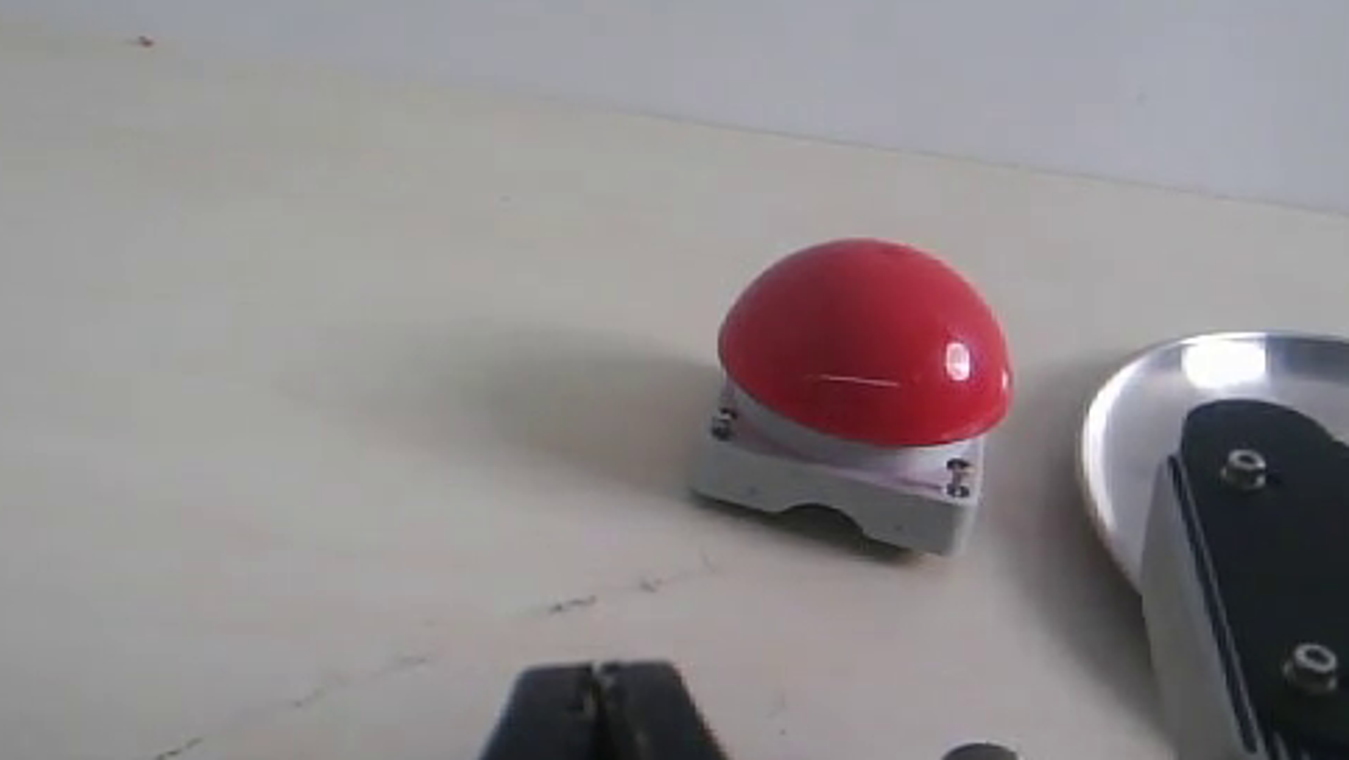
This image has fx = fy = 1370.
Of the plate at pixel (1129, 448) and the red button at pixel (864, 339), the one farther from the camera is the plate.
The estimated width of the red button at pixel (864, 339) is 8.7 cm.
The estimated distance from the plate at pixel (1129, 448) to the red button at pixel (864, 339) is 13.2 cm.
